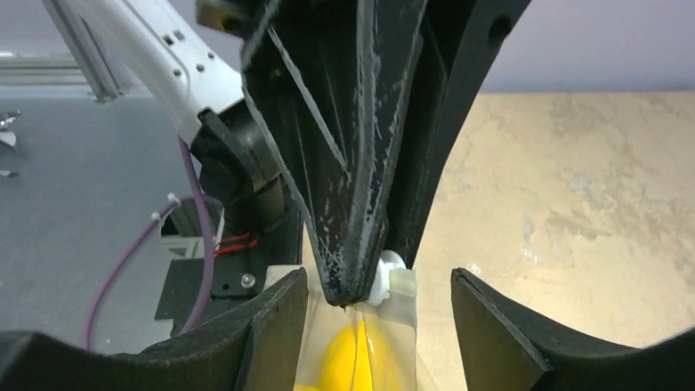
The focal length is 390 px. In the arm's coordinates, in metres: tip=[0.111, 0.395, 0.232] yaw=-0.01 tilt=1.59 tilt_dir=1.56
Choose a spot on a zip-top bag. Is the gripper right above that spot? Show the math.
Zip-top bag: at (396, 339)
Going straight down, the gripper lands at: (379, 274)
Offset right in the image ≈ 0.003 m
Offset up in the image ≈ -0.039 m
Image right, in the arm's axes = (cos(yaw), sin(yaw)) = (cos(-0.01), sin(-0.01)) = (1.000, -0.010)
Image up, in the arm's axes = (-sin(yaw), cos(yaw)) = (0.010, 1.000)
Move = offset right * image right + offset up * image up = 0.003 * (1.000, -0.010) + (-0.039) * (0.010, 1.000) = (0.003, -0.039) m
Goal = tip + move = (0.111, 0.395) + (0.003, -0.039) = (0.114, 0.356) m
Length of the move = sqrt(0.003^2 + (-0.039)^2) = 0.039 m
Lined up (within 0.02 m)? 0.039 >= 0.02, so no
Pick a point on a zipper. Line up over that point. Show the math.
Zipper: at (383, 280)
Going straight down, the gripper lands at: (379, 274)
Offset right in the image ≈ -0.001 m
Offset up in the image ≈ -0.028 m
Image right, in the arm's axes = (cos(yaw), sin(yaw)) = (cos(-0.01), sin(-0.01)) = (1.000, -0.010)
Image up, in the arm's axes = (-sin(yaw), cos(yaw)) = (0.010, 1.000)
Move = offset right * image right + offset up * image up = -0.001 * (1.000, -0.010) + (-0.028) * (0.010, 1.000) = (-0.001, -0.028) m
Goal = tip + move = (0.111, 0.395) + (-0.001, -0.028) = (0.110, 0.367) m
Length of the move = sqrt((-0.001)^2 + (-0.028)^2) = 0.028 m
Lined up to begin with (within 0.02 m)? 0.028 >= 0.02, so no
